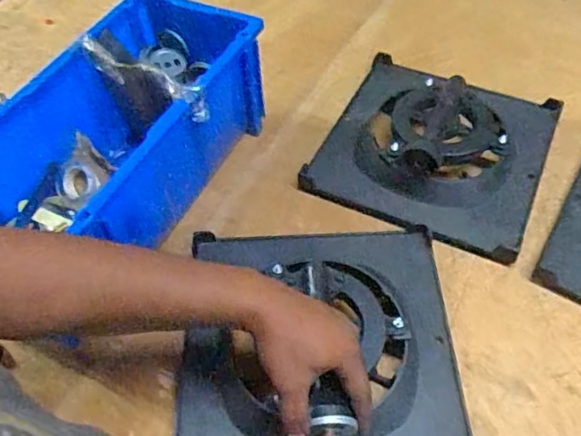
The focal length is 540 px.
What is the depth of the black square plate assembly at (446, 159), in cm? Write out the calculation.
Endpoints: (302, 166), (524, 231)
Real span ≈ 31.6 cm
Span in the image = √((524 − 302)² + (231 − 166)²) = 231 px
Distance = focal length × real span ÷ span in the image = 540 × 31.6 ÷ 231 = 73.9 cm
